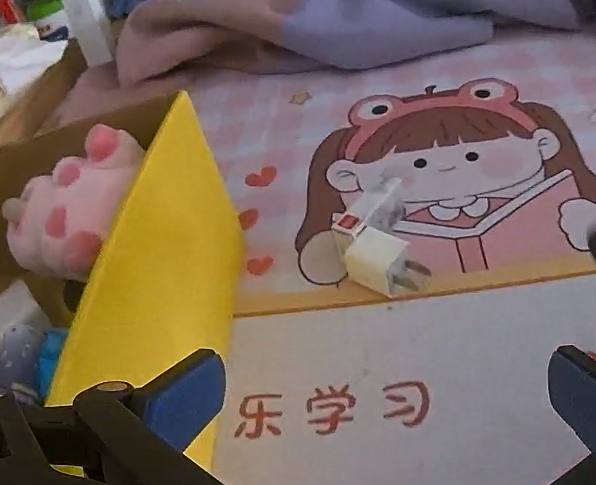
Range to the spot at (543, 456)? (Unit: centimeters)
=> 21.3
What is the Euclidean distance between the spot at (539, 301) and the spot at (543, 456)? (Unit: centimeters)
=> 8.9
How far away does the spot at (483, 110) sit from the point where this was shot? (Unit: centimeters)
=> 40.1
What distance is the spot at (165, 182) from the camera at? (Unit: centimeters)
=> 25.1
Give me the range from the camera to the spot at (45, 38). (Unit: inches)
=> 26.5
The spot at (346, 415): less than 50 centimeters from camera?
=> Yes
